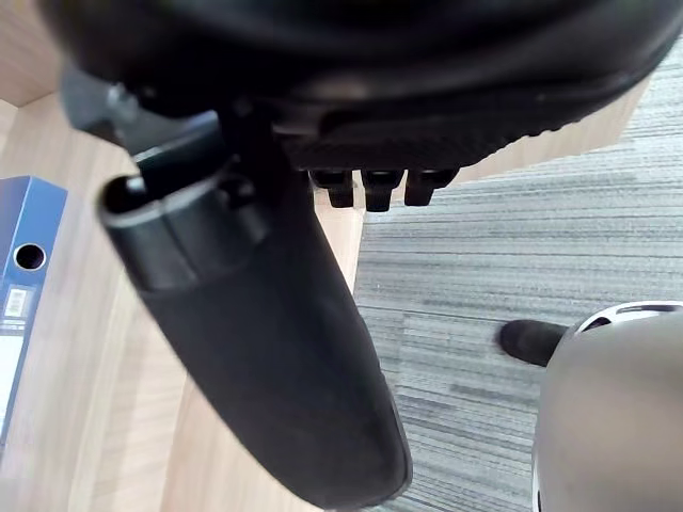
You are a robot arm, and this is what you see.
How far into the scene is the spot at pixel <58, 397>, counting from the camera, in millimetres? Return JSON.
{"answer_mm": 273}
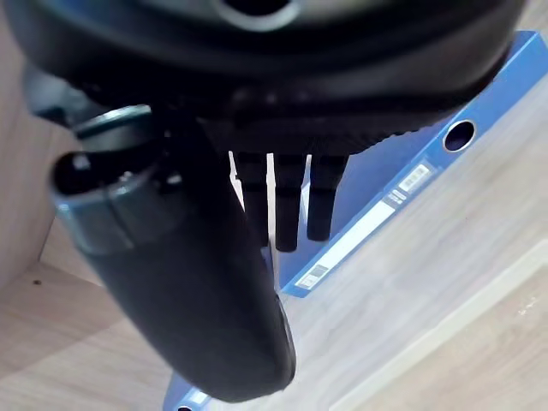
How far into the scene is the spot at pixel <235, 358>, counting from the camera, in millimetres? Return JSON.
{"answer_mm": 68}
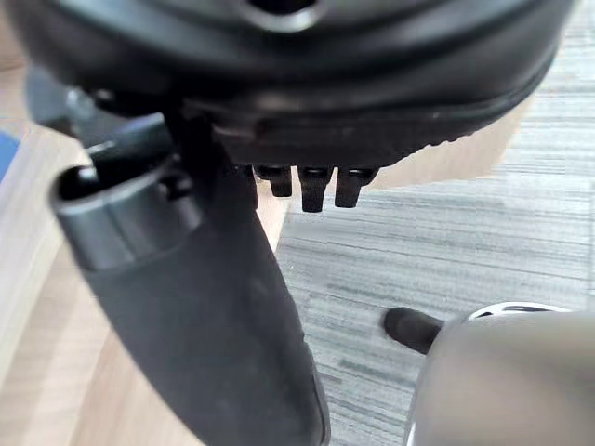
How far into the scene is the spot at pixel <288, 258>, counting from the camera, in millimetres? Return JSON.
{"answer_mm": 682}
